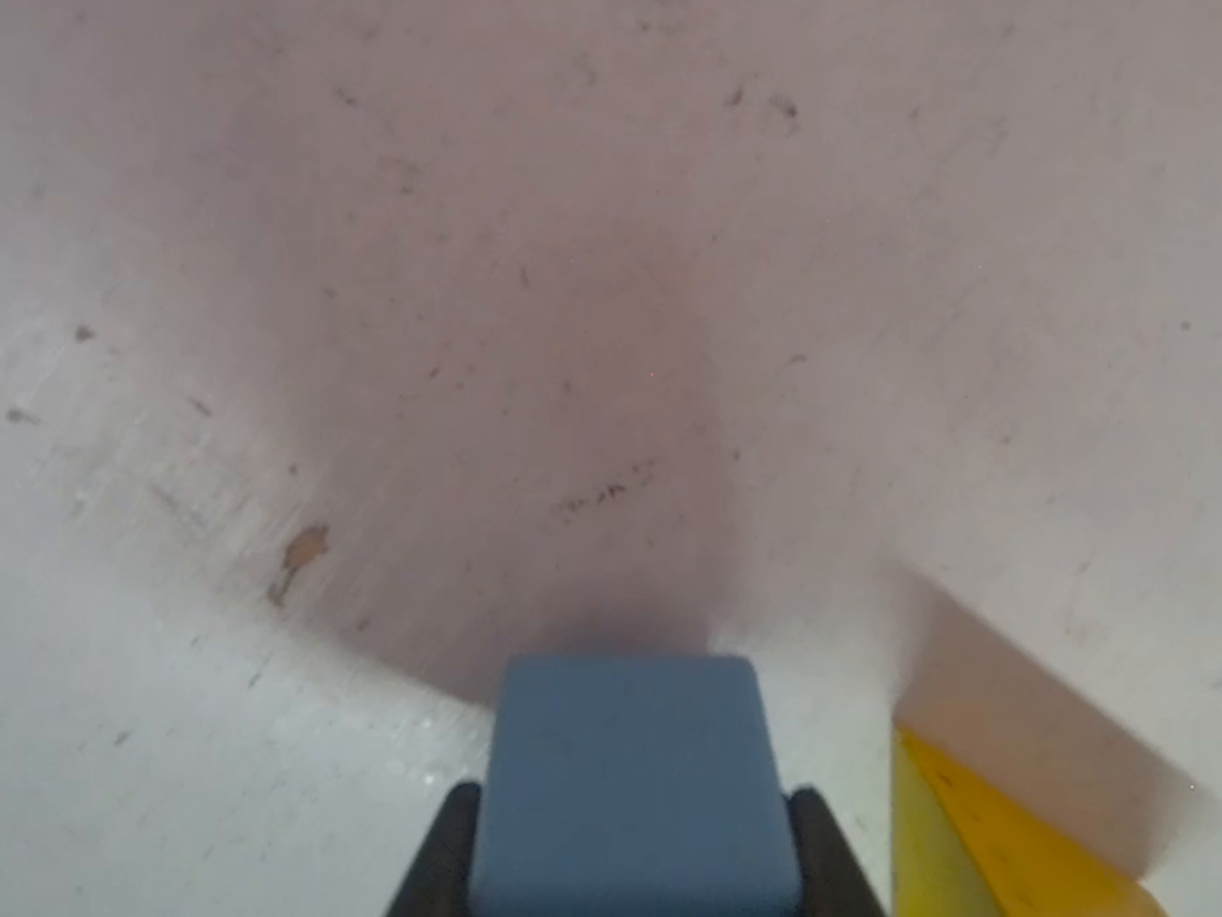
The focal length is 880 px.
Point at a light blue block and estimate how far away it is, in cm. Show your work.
Pixel: (633, 851)
Endpoints: (470, 896), (798, 896)
Apparent size = 798 - 470 = 328 px
Actual size ≈ 2.8 cm
Depth = focal length × actual size / apparent size = 880 × 2.8 / 328 = 7.5 cm
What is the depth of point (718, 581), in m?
0.109
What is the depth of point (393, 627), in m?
0.104
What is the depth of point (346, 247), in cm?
9.0
